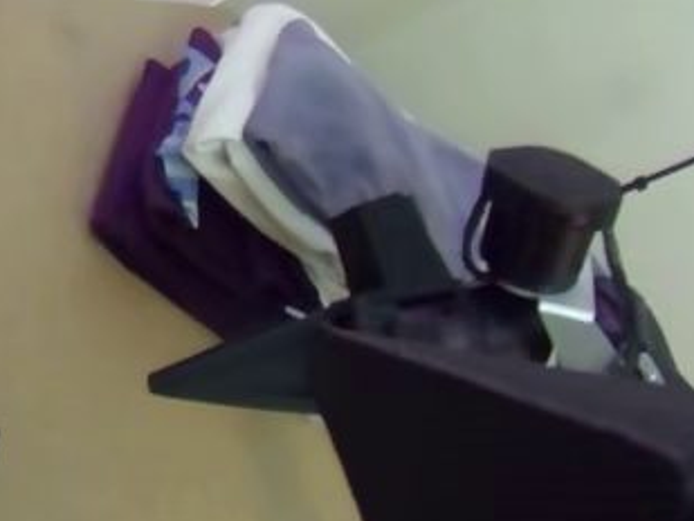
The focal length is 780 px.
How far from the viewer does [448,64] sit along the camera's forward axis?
6.750ft

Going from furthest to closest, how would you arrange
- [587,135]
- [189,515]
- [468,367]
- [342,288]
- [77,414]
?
1. [587,135]
2. [342,288]
3. [189,515]
4. [77,414]
5. [468,367]

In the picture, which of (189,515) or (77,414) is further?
(189,515)

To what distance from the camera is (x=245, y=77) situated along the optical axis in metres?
0.546

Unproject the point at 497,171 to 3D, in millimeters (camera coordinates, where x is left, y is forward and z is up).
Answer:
(-76, 378, 41)

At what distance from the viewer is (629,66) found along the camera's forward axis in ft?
6.165

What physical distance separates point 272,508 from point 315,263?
8.74 inches

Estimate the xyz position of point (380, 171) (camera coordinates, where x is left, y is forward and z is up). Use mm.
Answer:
(-27, 612, 68)

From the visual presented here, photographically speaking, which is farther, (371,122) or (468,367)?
(371,122)

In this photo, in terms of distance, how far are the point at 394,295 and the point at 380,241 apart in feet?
0.092

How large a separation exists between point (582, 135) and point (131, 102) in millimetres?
1573

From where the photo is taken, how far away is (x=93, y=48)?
604mm

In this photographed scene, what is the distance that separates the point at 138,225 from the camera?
21.82 inches

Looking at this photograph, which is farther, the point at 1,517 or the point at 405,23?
the point at 405,23

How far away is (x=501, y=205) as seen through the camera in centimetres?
37.9

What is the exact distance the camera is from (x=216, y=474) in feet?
1.969

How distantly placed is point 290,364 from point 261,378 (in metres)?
0.015

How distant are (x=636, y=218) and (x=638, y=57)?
0.404 m

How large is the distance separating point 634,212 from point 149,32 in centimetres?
159.1

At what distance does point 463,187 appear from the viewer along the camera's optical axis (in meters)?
0.716

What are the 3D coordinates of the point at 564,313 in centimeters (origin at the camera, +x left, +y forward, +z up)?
(-11.6, 39.7, -2.9)

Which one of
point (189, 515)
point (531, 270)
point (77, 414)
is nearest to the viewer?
point (531, 270)

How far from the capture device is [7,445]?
428 mm
